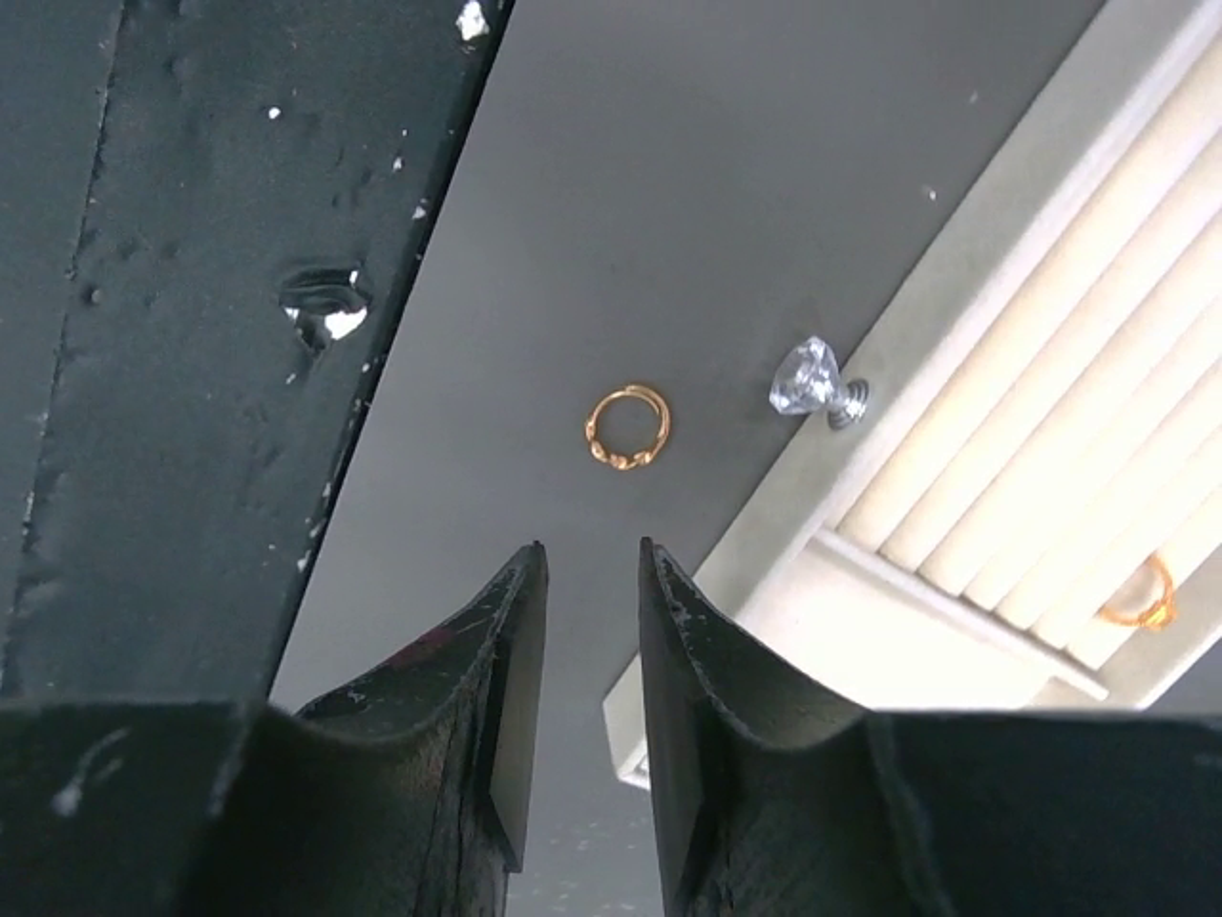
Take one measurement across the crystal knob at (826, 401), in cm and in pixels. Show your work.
Actual size ≈ 2.1 cm
Endpoints: (784, 359), (849, 424)
Apparent size = sqrt((849 - 784)^2 + (424 - 359)^2) = 92 px
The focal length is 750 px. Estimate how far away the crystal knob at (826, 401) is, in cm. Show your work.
Depth = focal length * actual size / apparent size = 750 * 2.1 / 92 = 17.1 cm
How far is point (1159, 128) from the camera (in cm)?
15.9
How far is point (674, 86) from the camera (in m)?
0.157
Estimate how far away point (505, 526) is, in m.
0.196
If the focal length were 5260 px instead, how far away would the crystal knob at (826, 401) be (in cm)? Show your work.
Depth = focal length * actual size / apparent size = 5260 * 2.1 / 92 = 120.1 cm
